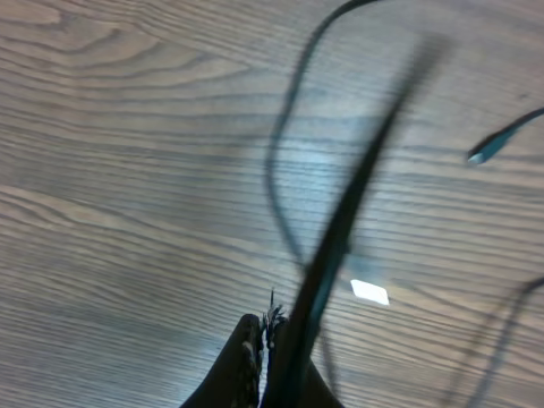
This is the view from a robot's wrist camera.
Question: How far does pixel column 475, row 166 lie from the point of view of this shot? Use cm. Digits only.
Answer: 27.4

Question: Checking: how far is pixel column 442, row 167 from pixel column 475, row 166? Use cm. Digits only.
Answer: 2.6

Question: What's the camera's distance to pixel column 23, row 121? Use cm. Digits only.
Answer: 24.7

